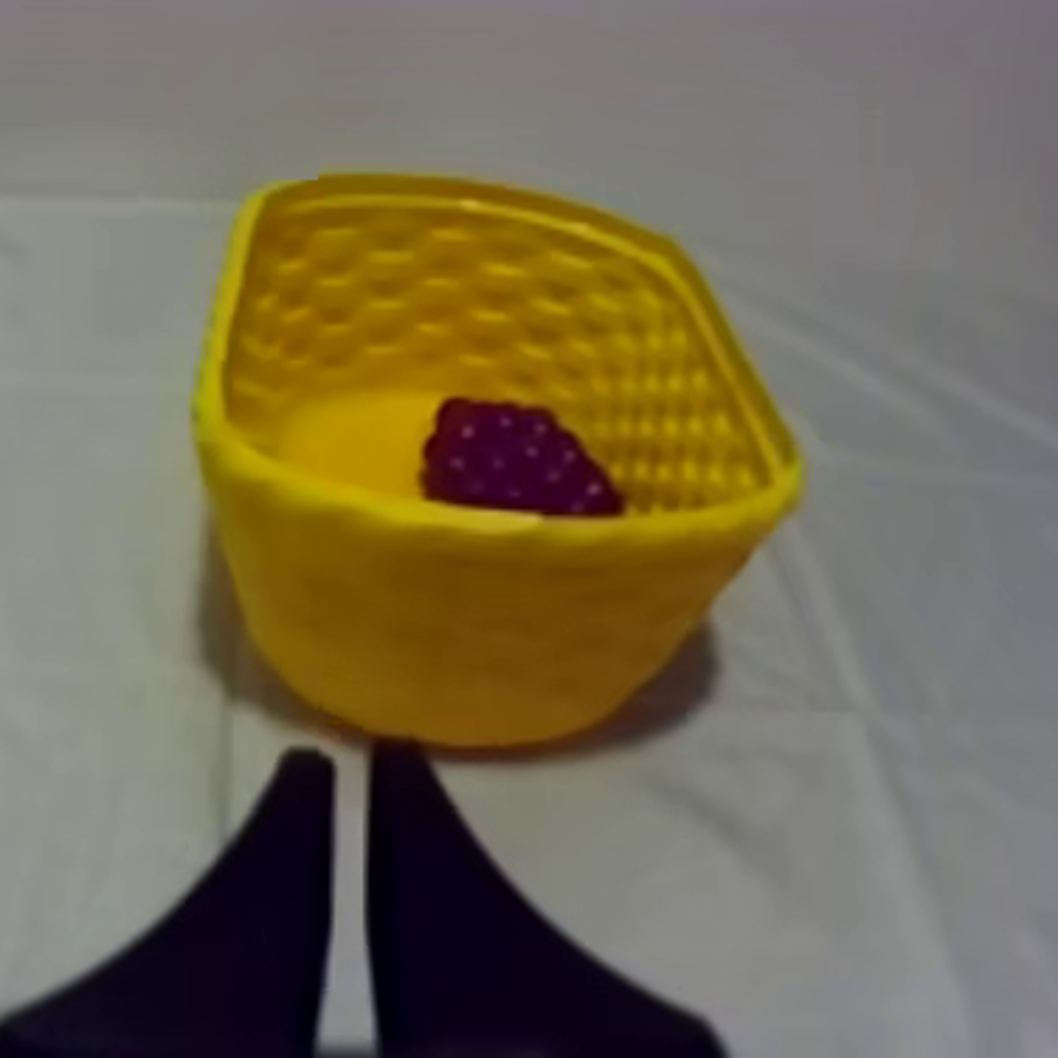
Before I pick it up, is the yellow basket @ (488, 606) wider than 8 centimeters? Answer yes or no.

yes

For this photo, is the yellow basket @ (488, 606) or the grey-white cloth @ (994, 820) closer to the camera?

the yellow basket

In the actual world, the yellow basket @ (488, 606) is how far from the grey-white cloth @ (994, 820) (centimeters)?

21.8 centimeters

